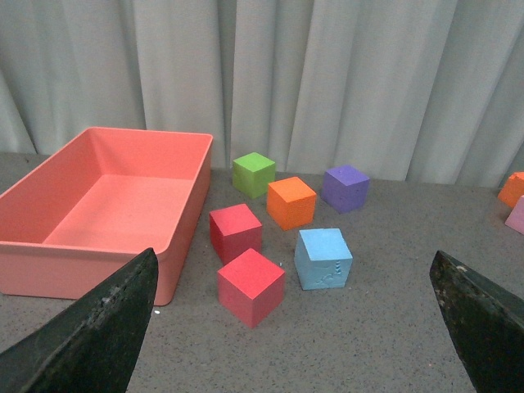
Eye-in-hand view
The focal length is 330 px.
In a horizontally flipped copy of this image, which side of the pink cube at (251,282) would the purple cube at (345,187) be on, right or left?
Left.
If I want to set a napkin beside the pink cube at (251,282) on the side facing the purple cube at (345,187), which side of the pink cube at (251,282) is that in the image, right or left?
Right.
